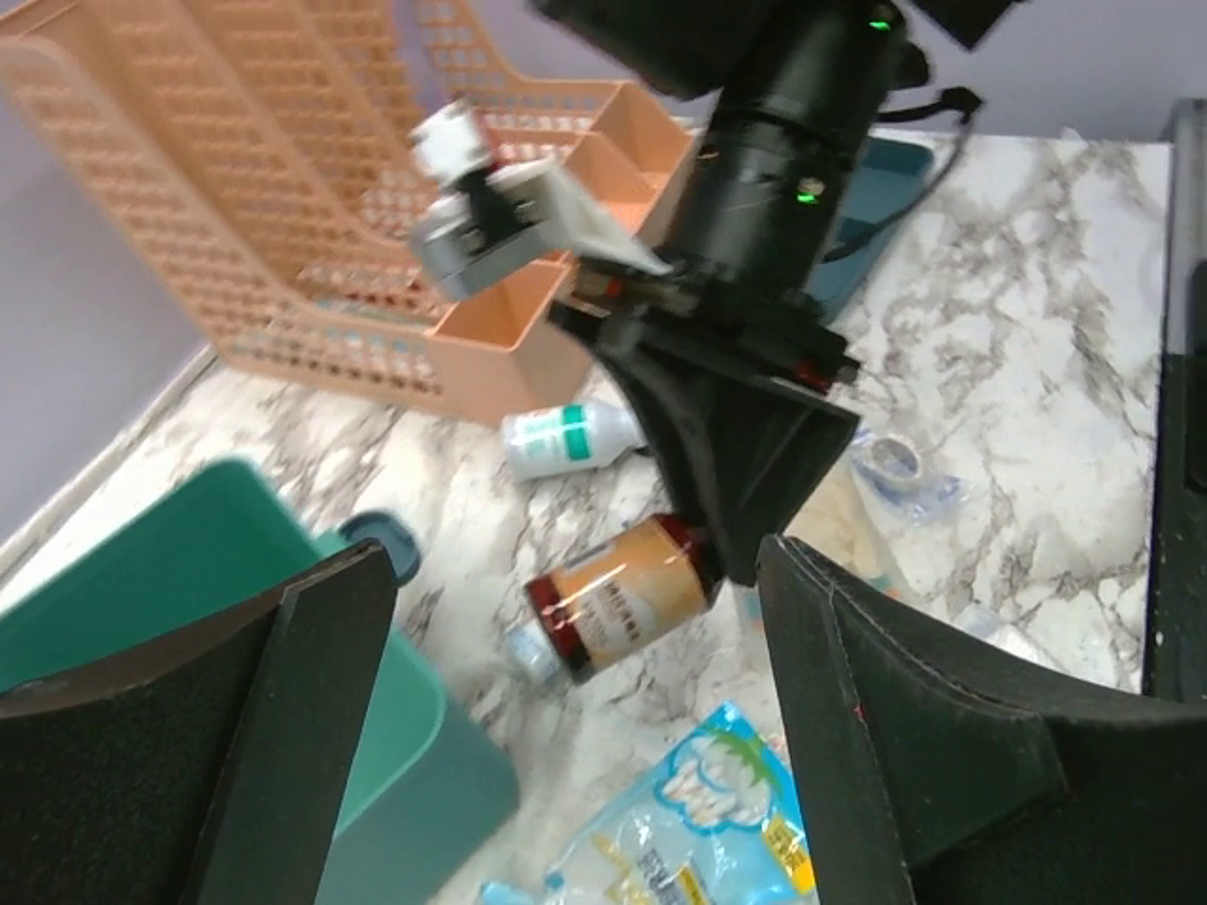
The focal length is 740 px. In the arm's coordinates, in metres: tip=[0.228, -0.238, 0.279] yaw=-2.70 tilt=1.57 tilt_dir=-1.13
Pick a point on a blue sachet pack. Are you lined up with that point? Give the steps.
Blue sachet pack: at (706, 830)
Going straight down, the gripper lands at: (701, 839)
Offset right in the image ≈ 0.003 m
Offset up in the image ≈ 0.003 m
Image right, in the arm's axes = (cos(yaw), sin(yaw)) = (cos(-2.70), sin(-2.70)) = (-0.904, -0.427)
Image up, in the arm's axes = (-sin(yaw), cos(yaw)) = (0.427, -0.904)
Move = offset right * image right + offset up * image up = 0.003 * (-0.904, -0.427) + 0.003 * (0.427, -0.904) = (-0.001, -0.004) m
Goal = tip + move = (0.228, -0.238) + (-0.001, -0.004) = (0.227, -0.242) m
Distance to move = sqrt((-0.001)^2 + (-0.004)^2) = 0.004 m
Lined up (within 0.02 m)? 0.004 < 0.02, so yes
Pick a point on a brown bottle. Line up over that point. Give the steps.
Brown bottle: at (644, 583)
Going straight down, the gripper lands at: (701, 839)
Offset right in the image ≈ -0.002 m
Offset up in the image ≈ 0.059 m
Image right, in the arm's axes = (cos(yaw), sin(yaw)) = (cos(-2.70), sin(-2.70)) = (-0.904, -0.427)
Image up, in the arm's axes = (-sin(yaw), cos(yaw)) = (0.427, -0.904)
Move = offset right * image right + offset up * image up = -0.002 * (-0.904, -0.427) + 0.059 * (0.427, -0.904) = (0.027, -0.052) m
Goal = tip + move = (0.228, -0.238) + (0.027, -0.052) = (0.255, -0.290) m
Distance to move = sqrt(0.027^2 + (-0.052)^2) = 0.059 m
Already lined up (within 0.02 m)? 0.059 >= 0.02, so no
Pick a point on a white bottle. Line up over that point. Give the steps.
White bottle: at (572, 438)
Going straight down, the gripper lands at: (701, 839)
Offset right in the image ≈ -0.058 m
Offset up in the image ≈ 0.230 m
Image right, in the arm's axes = (cos(yaw), sin(yaw)) = (cos(-2.70), sin(-2.70)) = (-0.904, -0.427)
Image up, in the arm's axes = (-sin(yaw), cos(yaw)) = (0.427, -0.904)
Move = offset right * image right + offset up * image up = -0.058 * (-0.904, -0.427) + 0.230 * (0.427, -0.904) = (0.151, -0.183) m
Goal = tip + move = (0.228, -0.238) + (0.151, -0.183) = (0.379, -0.421) m
Distance to move = sqrt(0.151^2 + (-0.183)^2) = 0.237 m
Already lined up (within 0.02 m)? 0.237 >= 0.02, so no
